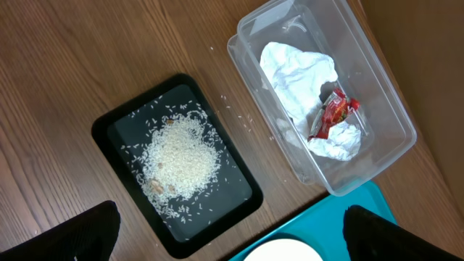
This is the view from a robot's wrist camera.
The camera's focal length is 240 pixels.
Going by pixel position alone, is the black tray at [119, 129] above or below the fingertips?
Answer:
Above
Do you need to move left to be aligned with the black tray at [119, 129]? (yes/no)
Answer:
Yes
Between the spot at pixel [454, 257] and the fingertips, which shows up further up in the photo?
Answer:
The fingertips
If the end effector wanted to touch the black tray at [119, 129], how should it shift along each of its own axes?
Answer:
19.8 cm to the left, 10.4 cm down, 29.7 cm forward
